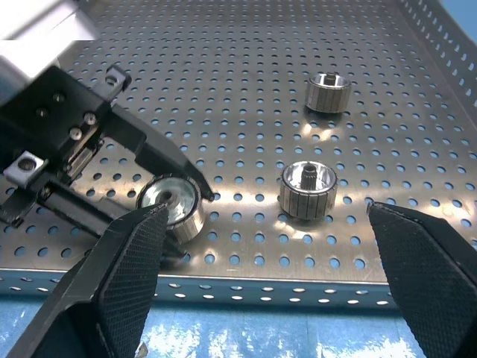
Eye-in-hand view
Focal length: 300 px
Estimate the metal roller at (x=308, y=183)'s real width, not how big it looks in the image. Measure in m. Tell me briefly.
0.034 m or so.
